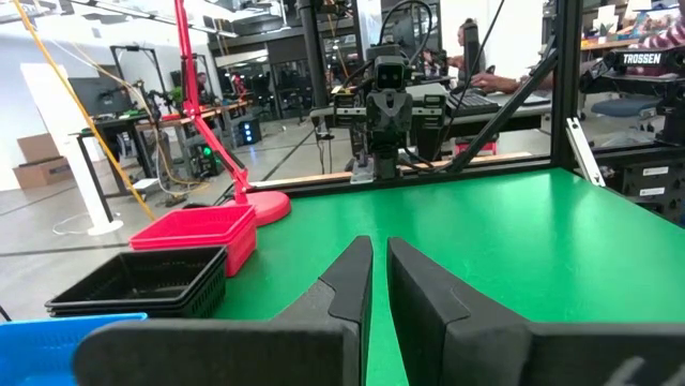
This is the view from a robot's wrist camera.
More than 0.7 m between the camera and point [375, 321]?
nope
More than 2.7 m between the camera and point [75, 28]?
yep
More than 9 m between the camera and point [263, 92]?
nope
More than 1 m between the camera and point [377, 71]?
nope
